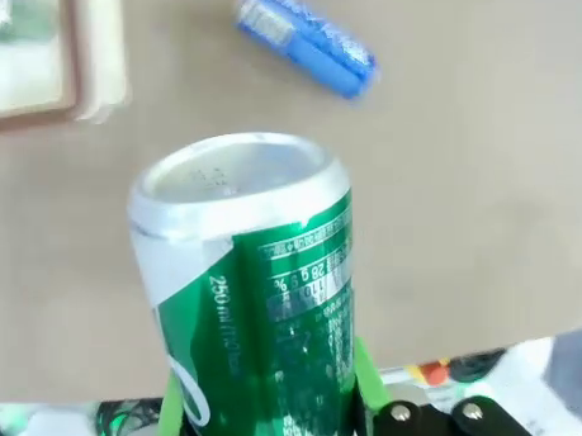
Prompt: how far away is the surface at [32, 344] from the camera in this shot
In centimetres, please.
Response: About 46.4 centimetres

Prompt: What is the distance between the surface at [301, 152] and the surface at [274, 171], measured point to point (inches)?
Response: About 0.4 inches

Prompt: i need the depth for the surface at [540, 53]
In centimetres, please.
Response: About 50.0 centimetres

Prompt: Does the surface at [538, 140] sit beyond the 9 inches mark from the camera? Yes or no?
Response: Yes

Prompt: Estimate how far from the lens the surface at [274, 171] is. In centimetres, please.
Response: About 10.0 centimetres

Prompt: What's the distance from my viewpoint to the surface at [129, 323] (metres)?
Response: About 0.487 metres

